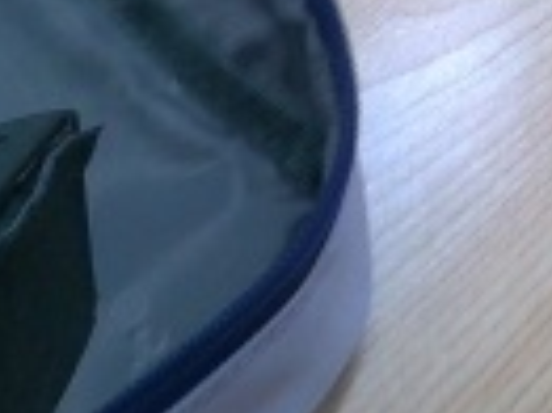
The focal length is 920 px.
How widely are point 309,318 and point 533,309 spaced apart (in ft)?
0.144

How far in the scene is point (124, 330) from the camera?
0.168 metres

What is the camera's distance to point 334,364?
16.6cm

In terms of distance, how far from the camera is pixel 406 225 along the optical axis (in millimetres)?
179

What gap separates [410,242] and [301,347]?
0.032 m

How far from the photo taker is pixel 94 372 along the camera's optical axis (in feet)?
0.540

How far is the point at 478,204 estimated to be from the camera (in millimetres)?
181

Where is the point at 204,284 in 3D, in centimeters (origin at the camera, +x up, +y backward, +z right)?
(-1.4, -17.0, -1.3)

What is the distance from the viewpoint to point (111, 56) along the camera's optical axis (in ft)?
0.618

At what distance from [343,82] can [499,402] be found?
0.065 meters

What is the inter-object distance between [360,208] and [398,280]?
16mm

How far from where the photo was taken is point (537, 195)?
0.595 ft

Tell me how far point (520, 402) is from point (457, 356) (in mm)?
14

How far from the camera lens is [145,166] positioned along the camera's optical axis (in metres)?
0.180

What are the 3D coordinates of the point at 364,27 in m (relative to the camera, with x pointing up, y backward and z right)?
(0.039, -0.197, 0.019)

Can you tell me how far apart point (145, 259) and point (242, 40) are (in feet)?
0.150

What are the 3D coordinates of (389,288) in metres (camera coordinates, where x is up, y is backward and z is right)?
(-0.016, -0.174, 0.022)

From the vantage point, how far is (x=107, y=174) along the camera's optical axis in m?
0.179
